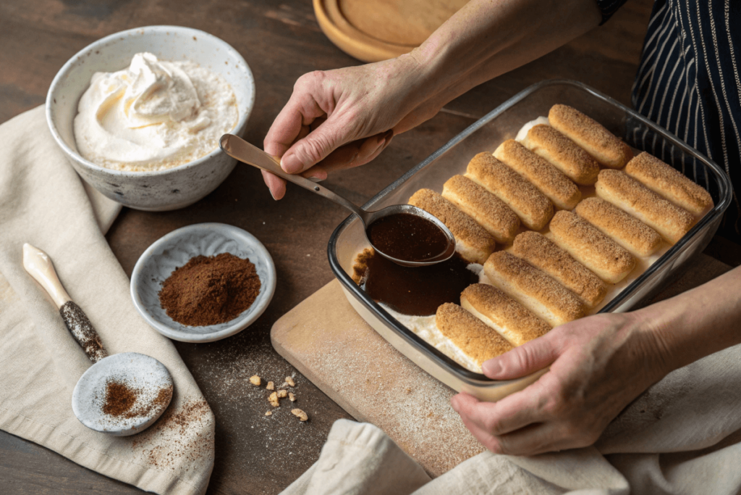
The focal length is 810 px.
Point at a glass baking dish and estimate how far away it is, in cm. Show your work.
Location: (490, 140)
Edge pixels: (348, 300), (683, 143)
Size in the image = √((683 - 348)² + (300 - 143)²) = 370 px
Physical size ≈ 30.5 cm
Depth = focal length × physical size / size in the image = 810 × 30.5 / 370 = 66.8 cm
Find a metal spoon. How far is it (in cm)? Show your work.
Location: (365, 217)
Edge pixels: (218, 141), (454, 252)
Size in the image = √((454 - 218)² + (252 - 141)²) = 261 px
Physical size ≈ 19.6 cm
Depth = focal length × physical size / size in the image = 810 × 19.6 / 261 = 60.8 cm
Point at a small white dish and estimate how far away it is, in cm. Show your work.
Location: (179, 256)
Edge pixels: (131, 293), (272, 259)
Size in the image = √((272 - 131)² + (293 - 259)²) = 145 px
Physical size ≈ 11.7 cm
Depth = focal length × physical size / size in the image = 810 × 11.7 / 145 = 65.4 cm
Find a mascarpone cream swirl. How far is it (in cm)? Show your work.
Location: (153, 115)
Edge pixels: (74, 128), (236, 100)
Size in the image = √((236 - 74)² + (128 - 100)²) = 164 px
Physical size ≈ 13.8 cm
Depth = focal length × physical size / size in the image = 810 × 13.8 / 164 = 68.2 cm
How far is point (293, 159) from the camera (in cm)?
59.6
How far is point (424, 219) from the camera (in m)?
0.636
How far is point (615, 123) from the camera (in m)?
0.727
